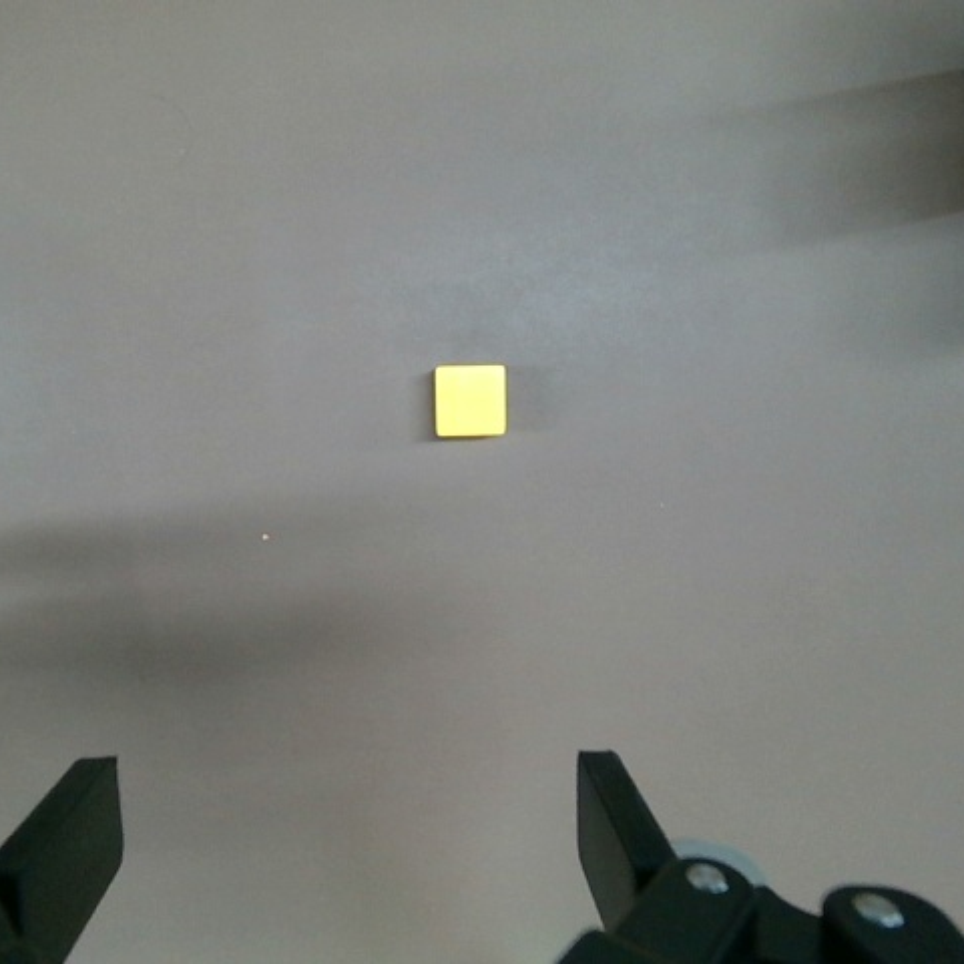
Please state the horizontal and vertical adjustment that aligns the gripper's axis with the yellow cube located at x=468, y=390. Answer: 63 millimeters right, 81 millimeters up
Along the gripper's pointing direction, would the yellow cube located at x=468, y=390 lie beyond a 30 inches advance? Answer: no
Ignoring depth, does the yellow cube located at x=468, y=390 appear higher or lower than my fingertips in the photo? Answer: higher
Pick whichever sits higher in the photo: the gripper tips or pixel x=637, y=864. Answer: the gripper tips
